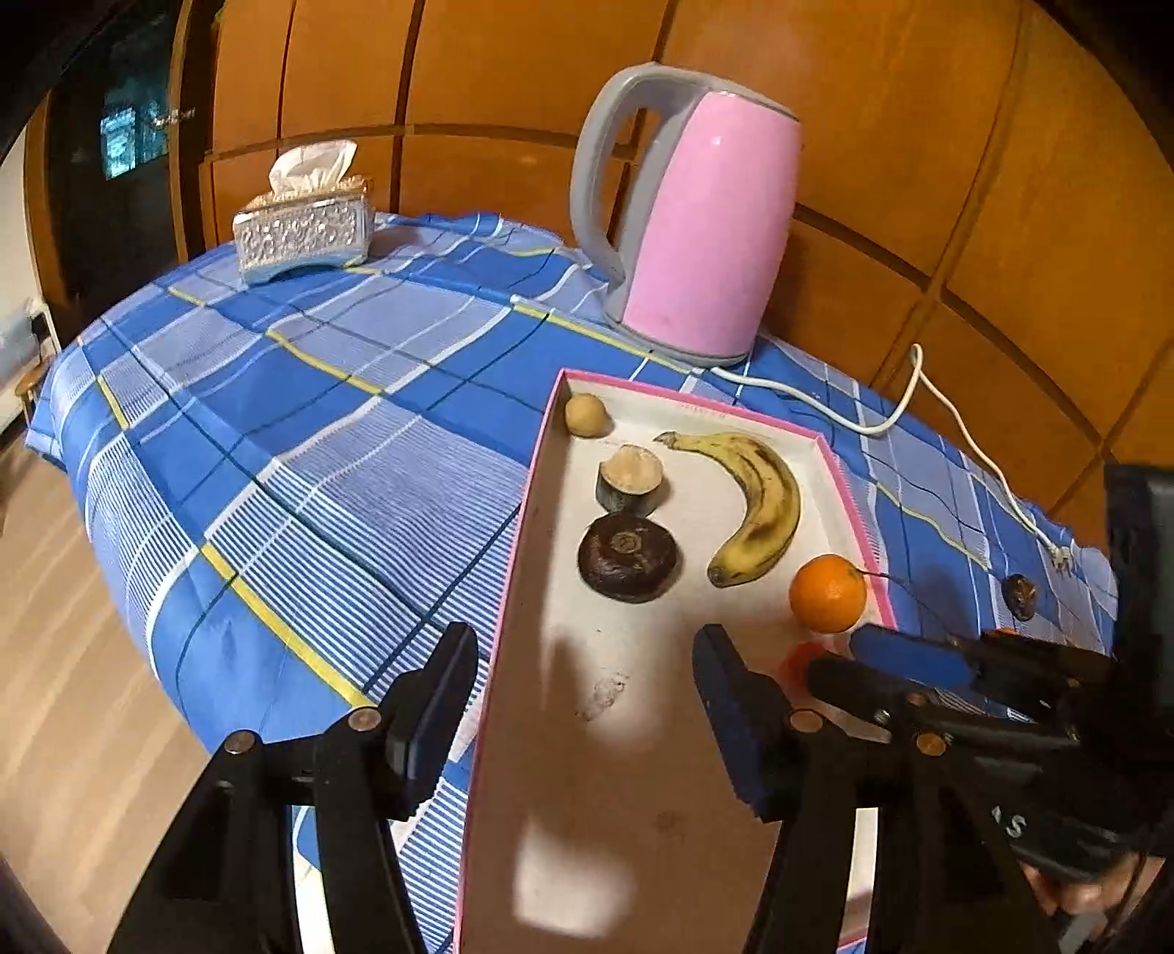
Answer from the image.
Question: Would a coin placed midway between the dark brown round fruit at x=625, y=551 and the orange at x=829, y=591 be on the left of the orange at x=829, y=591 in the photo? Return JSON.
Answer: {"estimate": "yes"}

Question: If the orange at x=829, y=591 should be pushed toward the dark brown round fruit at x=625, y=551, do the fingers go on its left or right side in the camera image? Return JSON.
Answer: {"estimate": "right"}

